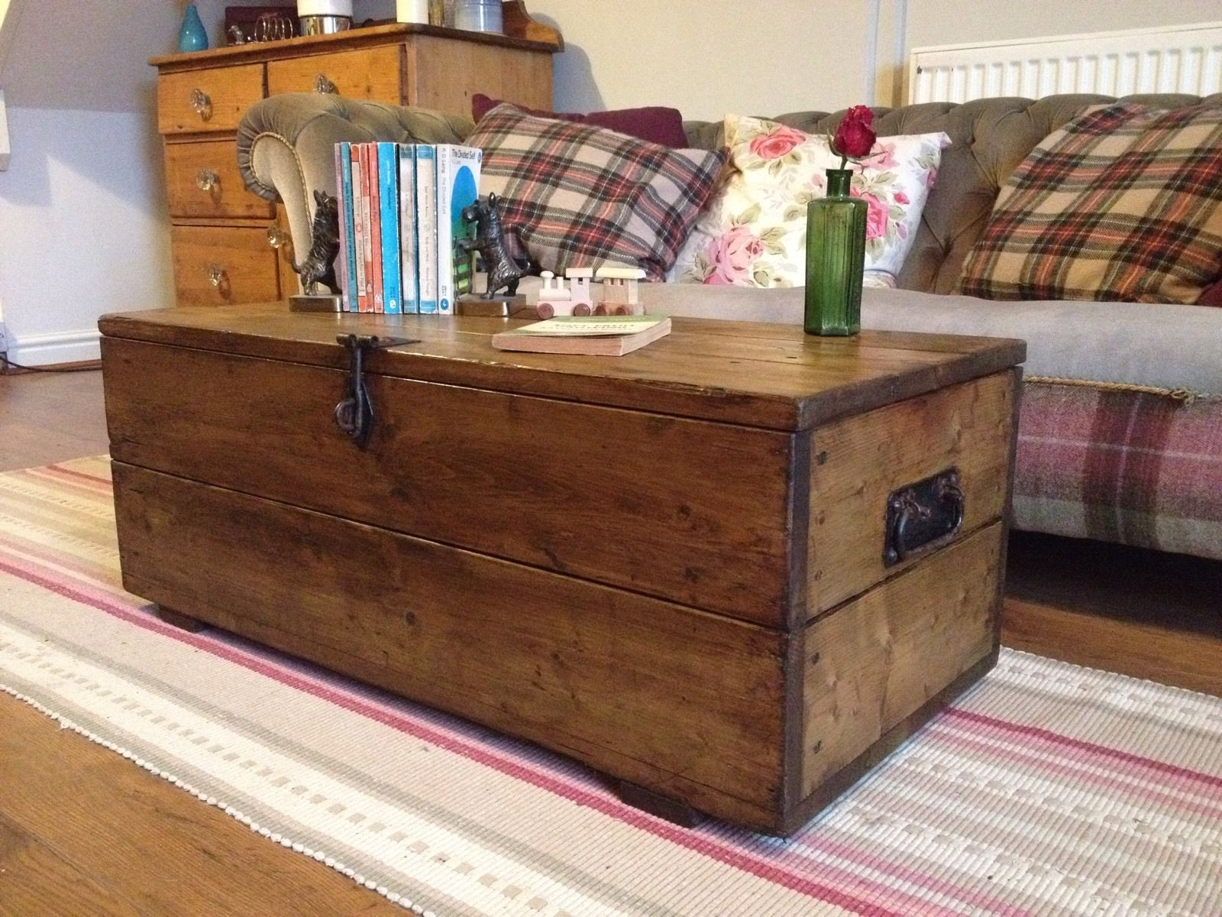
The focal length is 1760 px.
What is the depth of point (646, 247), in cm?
282.3
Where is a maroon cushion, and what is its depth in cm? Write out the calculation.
Location: (610, 120)
Edges: (470, 103), (686, 134)
Apparent span = √((686 - 470)² + (134 - 103)²) = 218 px
True span ≈ 37.7 cm
Depth = focal length × true span / apparent span = 1760 × 37.7 / 218 = 304.4 cm
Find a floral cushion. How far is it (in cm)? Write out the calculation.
Location: (783, 196)
Edges: (683, 247), (935, 171)
Apparent span = √((935 - 683)² + (247 - 171)²) = 263 px
True span ≈ 41.7 cm
Depth = focal length × true span / apparent span = 1760 × 41.7 / 263 = 279.1 cm
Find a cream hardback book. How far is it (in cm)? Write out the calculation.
Location: (586, 334)
Edges: (493, 340), (670, 329)
Apparent span = √((670 - 493)² + (340 - 329)²) = 177 px
True span ≈ 19.0 cm
Depth = focal length × true span / apparent span = 1760 × 19.0 / 177 = 188.9 cm
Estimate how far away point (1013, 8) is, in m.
3.180
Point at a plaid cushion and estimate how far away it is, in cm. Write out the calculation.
Location: (593, 191)
Edges: (468, 142), (693, 218)
Apparent span = √((693 - 468)² + (218 - 142)²) = 237 px
True span ≈ 38.3 cm
Depth = focal length × true span / apparent span = 1760 × 38.3 / 237 = 284.4 cm
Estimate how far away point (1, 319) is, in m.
4.123
